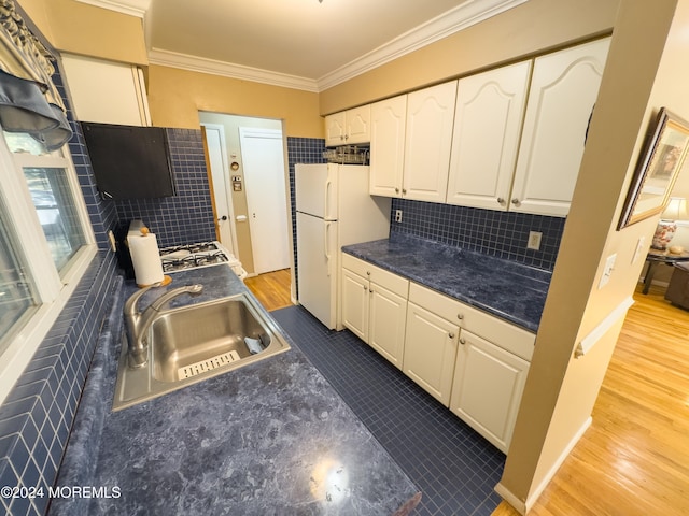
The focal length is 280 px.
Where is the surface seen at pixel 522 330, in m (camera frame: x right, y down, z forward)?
(0.83, 0.34, 1.31)

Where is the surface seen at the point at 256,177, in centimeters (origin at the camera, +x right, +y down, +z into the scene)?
(-119, -109, 380)

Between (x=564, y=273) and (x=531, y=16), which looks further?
(x=531, y=16)

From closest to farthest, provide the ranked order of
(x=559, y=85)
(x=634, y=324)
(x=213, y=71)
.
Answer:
(x=559, y=85), (x=213, y=71), (x=634, y=324)

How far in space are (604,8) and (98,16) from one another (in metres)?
2.30

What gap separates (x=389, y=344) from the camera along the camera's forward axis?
2.19 metres

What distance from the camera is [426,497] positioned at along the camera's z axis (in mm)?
1364

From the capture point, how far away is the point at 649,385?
2080 mm

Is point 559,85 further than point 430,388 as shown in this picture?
No

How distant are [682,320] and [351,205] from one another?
3653 millimetres

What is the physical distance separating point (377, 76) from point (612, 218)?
75.9 inches

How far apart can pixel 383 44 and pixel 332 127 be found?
3.15 feet

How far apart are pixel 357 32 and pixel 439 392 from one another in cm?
238

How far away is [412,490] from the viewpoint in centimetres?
61

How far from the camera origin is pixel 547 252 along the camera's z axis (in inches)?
67.4

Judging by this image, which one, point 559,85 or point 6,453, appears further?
point 559,85

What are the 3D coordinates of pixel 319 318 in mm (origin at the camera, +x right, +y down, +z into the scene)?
(-261, 628, 2898)

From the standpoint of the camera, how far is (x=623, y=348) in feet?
8.16

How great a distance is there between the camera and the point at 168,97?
2184mm

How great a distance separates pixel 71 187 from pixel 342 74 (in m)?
2.13

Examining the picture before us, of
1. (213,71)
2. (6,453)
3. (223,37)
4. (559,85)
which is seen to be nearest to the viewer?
(6,453)

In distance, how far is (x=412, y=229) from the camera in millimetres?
2572

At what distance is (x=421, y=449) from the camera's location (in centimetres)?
160
